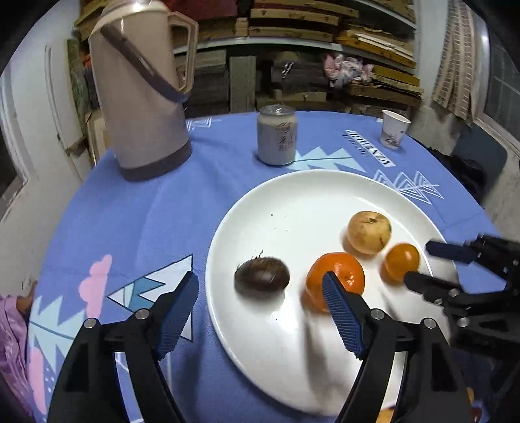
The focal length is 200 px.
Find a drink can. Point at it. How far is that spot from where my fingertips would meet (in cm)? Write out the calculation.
Where the fingertips would meet: at (260, 273), depth ~ 13.1 cm
Drink can: at (277, 135), depth ~ 27.6 cm
Forward = object depth - fingertip depth = 27.6 - 13.1 = 14.5 cm
Right of the fingertips ~ 2.5 cm
Down from the fingertips ~ -16.2 cm
Distance = sqrt(forward**2 + right**2 + down**2) = sqrt(14.5**2 + 2.5**2 + (-16.2)**2) = 21.9 cm
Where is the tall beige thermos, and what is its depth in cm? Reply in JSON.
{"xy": [140, 88], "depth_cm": 20.4}
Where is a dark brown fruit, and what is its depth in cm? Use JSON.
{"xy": [262, 277], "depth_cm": 14.3}
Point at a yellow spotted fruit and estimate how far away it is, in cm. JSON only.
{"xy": [369, 232], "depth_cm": 16.5}
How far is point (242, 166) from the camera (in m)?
0.318
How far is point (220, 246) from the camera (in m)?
0.169
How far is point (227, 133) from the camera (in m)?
0.413
